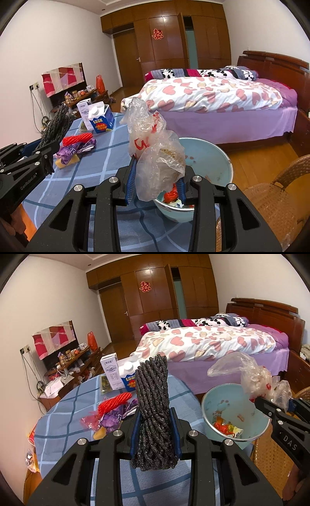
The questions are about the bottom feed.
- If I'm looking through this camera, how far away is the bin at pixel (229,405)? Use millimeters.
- 389 mm
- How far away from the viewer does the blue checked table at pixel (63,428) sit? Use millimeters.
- 297 mm
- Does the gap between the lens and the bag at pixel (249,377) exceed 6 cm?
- Yes
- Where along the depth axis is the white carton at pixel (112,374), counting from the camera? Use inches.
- 15.9 in
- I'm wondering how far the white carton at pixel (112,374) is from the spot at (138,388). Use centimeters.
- 31.0 cm
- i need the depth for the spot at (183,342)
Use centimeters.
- 83.3 cm
